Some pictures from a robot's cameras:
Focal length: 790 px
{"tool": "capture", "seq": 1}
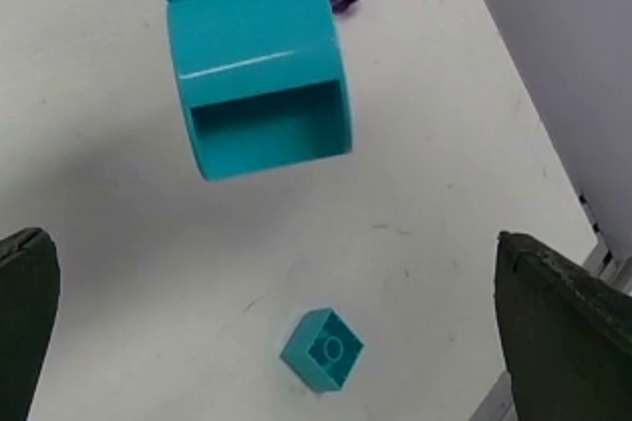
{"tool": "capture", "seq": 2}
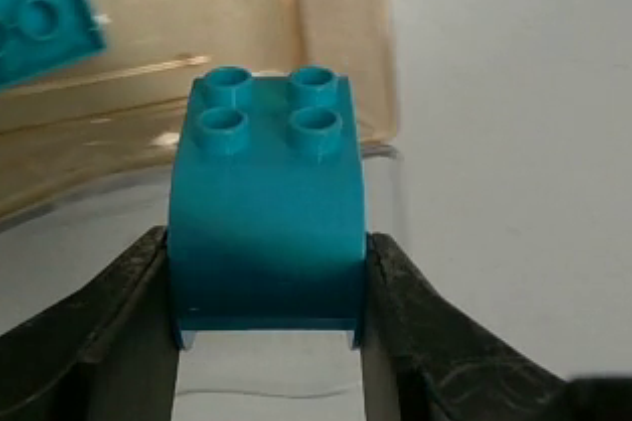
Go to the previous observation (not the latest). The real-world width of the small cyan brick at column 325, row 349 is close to 1.5in.
